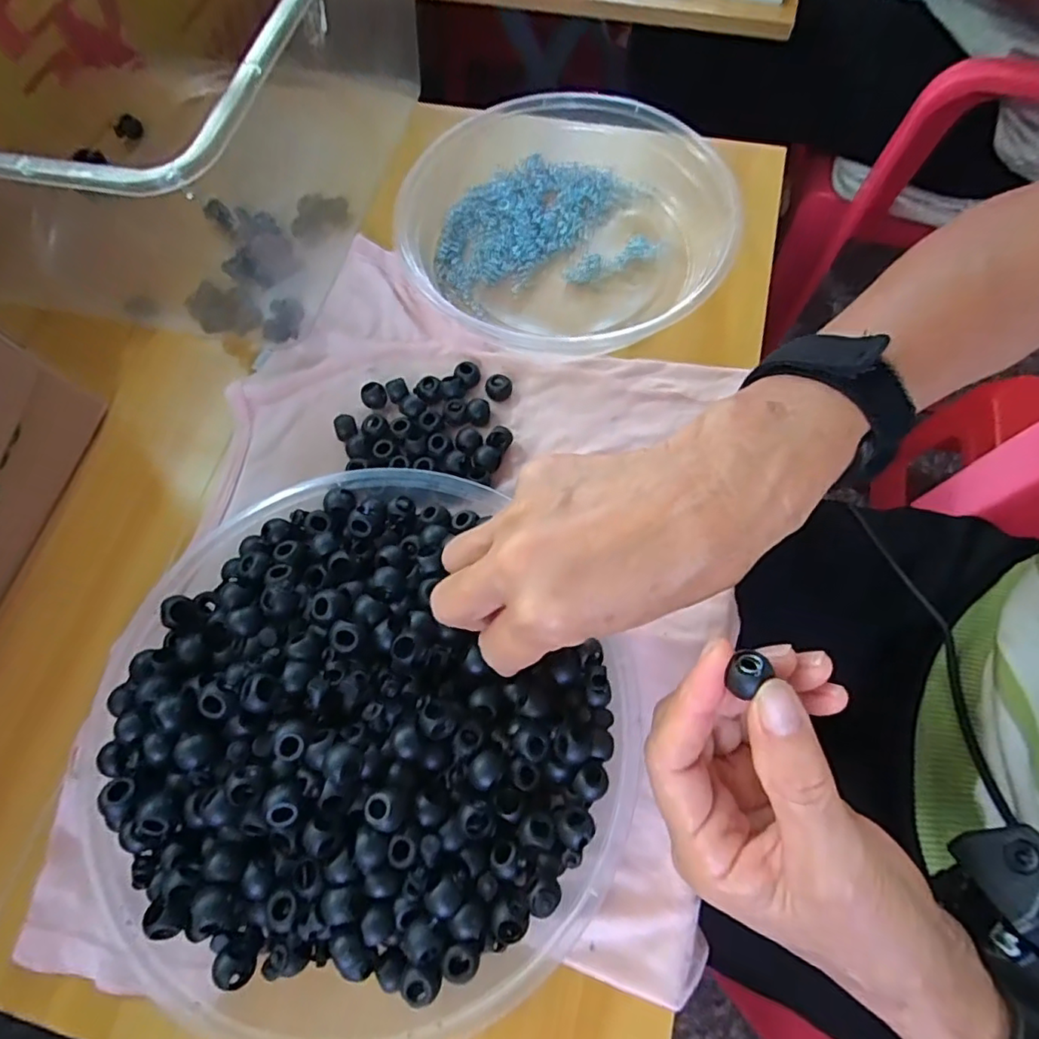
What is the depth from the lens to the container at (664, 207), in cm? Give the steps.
Opposite edges: (392, 225), (741, 223)
True size parallel to the image plane ≈ 22.7 cm
Size in pixels = √((741 − 392)² + (225 − 223)²) = 349 px
Focal length ≈ 570 px
Depth = focal length × true size ÷ size in pixels = 570 × 22.7 ÷ 349 = 37.1 cm
